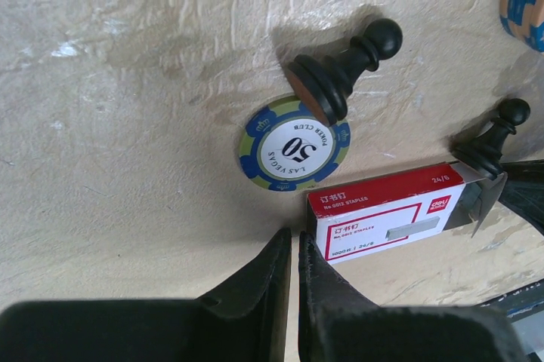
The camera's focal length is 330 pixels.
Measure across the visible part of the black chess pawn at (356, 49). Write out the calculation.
Physical size ≈ 3.2 cm
Edge pixels: (304, 102), (388, 19)
Size in pixels = √((388 − 304)² + (102 − 19)²) = 118 px
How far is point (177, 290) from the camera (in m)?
0.155
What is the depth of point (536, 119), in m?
0.147
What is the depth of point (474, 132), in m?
0.140
